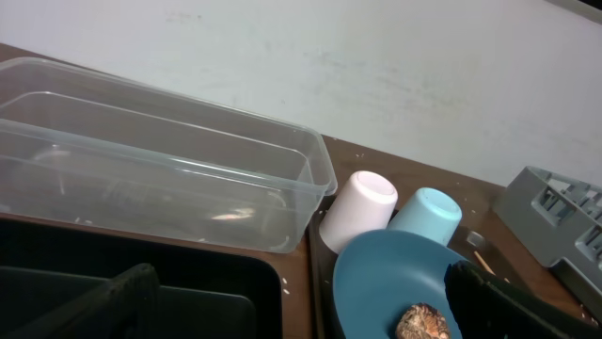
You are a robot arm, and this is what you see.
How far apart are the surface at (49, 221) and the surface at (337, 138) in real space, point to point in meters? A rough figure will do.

0.49

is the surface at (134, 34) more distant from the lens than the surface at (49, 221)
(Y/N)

Y

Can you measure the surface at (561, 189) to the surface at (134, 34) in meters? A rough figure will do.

0.85

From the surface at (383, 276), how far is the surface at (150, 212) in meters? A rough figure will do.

0.25

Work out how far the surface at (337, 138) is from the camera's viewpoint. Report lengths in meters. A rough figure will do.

0.64

